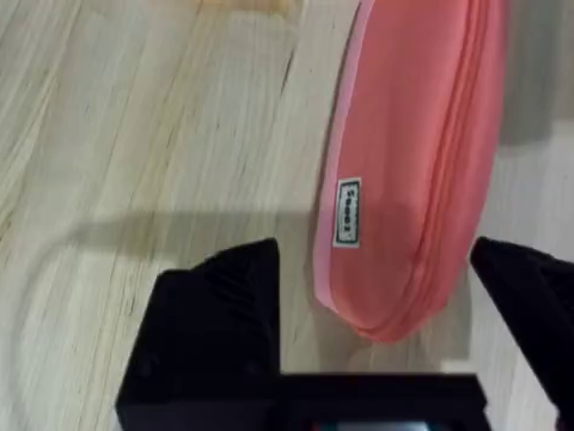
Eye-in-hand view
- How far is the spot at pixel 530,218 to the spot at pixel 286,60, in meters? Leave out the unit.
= 0.190
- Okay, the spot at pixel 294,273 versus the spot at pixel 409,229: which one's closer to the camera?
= spot at pixel 409,229
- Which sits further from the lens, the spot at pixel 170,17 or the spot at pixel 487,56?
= spot at pixel 170,17
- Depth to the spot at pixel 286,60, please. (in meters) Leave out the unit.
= 0.284
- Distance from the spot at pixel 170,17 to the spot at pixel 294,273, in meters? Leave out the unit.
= 0.181
